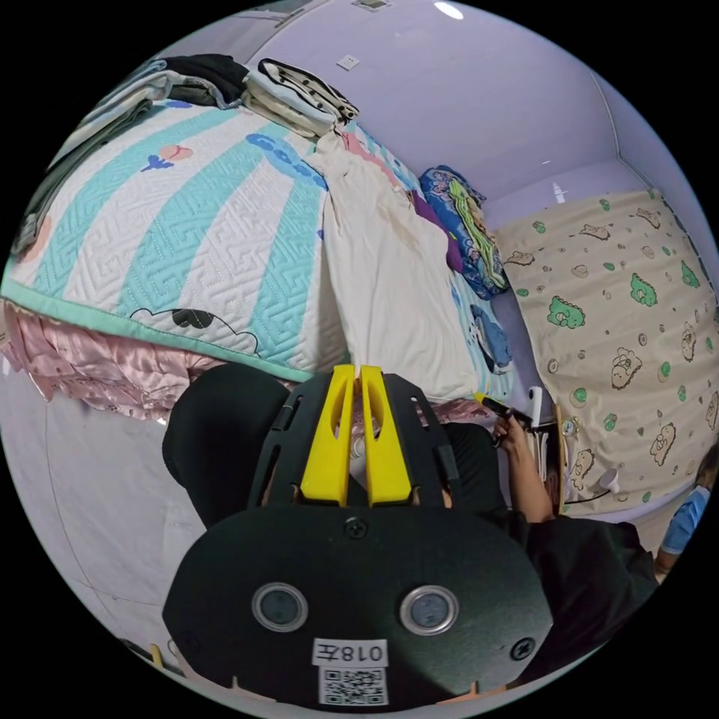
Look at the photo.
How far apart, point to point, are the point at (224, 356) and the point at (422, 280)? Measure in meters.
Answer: ~0.702 m
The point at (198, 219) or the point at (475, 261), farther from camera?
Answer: the point at (475, 261)
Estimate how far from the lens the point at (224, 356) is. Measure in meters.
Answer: ~0.264 m
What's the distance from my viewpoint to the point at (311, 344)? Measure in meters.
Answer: ~0.341 m
